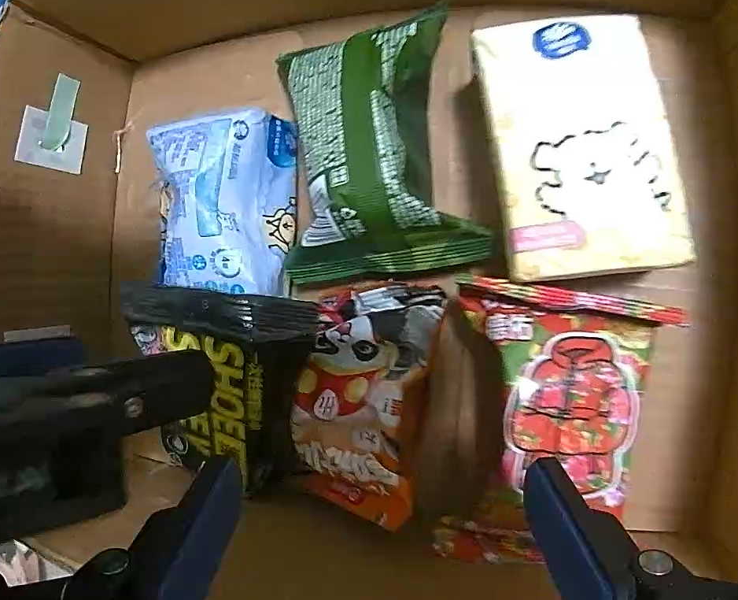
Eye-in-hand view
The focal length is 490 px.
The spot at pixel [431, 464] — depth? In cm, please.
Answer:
The spot at pixel [431, 464] sits about 19.6 centimeters away.
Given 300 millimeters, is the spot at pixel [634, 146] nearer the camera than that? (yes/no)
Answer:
Yes.
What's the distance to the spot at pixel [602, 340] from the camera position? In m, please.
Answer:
I'd say 0.152 meters.
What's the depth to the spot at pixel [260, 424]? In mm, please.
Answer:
About 179 millimeters.
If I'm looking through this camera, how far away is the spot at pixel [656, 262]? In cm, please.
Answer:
13.3 centimeters.
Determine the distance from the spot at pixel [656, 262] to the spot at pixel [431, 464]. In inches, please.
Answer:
Around 4.8 inches.
